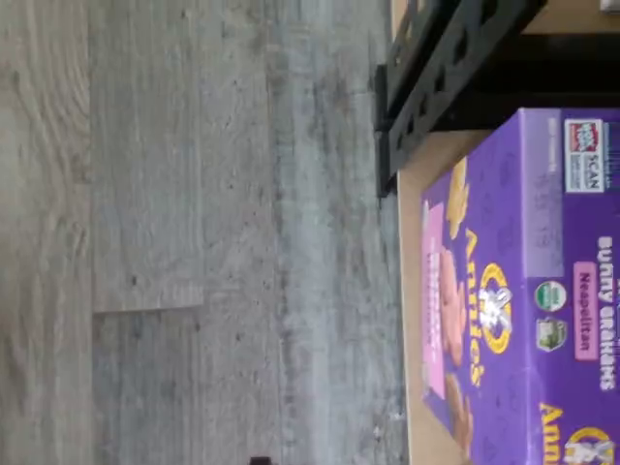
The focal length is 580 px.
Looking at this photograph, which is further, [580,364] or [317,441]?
[317,441]

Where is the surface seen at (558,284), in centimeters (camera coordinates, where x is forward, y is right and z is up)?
(19.5, 8.0, -1.4)

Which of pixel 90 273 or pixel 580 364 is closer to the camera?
pixel 580 364

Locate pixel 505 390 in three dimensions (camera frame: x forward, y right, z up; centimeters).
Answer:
(21.6, 6.9, -5.4)

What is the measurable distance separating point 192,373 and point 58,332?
0.107m

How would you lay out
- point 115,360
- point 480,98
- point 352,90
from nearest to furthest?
1. point 480,98
2. point 115,360
3. point 352,90

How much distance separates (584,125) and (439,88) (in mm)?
98

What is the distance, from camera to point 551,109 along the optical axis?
200 mm

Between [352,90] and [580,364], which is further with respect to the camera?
[352,90]

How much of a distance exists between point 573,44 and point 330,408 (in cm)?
30.2

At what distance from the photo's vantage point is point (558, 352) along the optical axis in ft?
0.633

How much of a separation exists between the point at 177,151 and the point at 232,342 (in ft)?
0.520

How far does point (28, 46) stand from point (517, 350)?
0.451 meters

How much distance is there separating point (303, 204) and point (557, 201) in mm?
289

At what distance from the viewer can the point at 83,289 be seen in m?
0.456

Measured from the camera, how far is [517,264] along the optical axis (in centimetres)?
20.1

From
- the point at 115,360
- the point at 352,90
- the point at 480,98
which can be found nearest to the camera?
the point at 480,98

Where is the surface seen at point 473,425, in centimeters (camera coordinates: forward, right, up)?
(25.6, 6.7, -7.9)

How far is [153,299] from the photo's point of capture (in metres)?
0.457

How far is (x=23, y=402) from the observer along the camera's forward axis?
445 mm

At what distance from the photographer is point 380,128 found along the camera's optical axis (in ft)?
1.533

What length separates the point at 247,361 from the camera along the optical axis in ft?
1.496

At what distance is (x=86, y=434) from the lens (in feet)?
1.460
